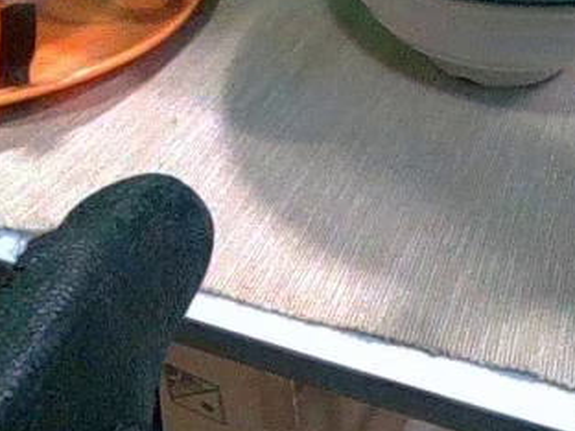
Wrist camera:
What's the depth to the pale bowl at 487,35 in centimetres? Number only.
23.8
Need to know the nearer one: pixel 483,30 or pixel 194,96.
pixel 483,30
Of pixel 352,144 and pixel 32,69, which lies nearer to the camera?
pixel 352,144
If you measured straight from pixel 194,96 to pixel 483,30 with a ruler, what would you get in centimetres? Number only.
12.5
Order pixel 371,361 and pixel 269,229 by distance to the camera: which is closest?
pixel 371,361
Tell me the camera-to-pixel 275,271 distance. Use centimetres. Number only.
23.6
